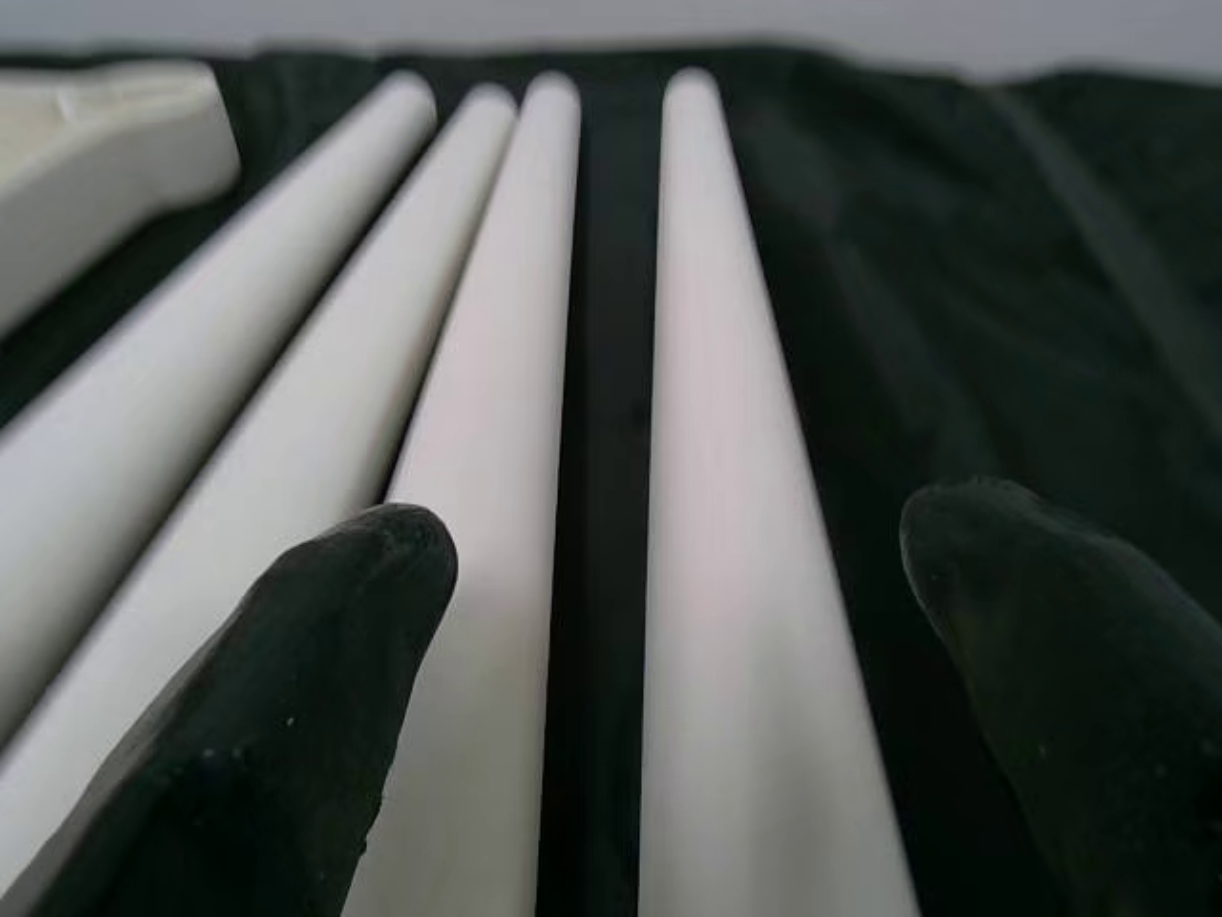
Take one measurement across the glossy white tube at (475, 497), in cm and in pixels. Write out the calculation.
Actual size ≈ 3.3 cm
Opposite edges: (389, 492), (553, 502)
Size in the image = √((553 − 389)² + (502 − 492)²) = 164 px
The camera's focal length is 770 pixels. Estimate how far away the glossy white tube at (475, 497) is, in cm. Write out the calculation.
Distance = focal length × actual size / size in the image = 770 × 3.3 / 164 = 15.5 cm
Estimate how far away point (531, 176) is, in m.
0.271
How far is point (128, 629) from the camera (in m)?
0.123
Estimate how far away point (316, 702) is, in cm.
6.4
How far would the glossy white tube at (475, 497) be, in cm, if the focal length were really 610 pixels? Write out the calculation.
Distance = focal length × actual size / size in the image = 610 × 3.3 / 164 = 12.3 cm
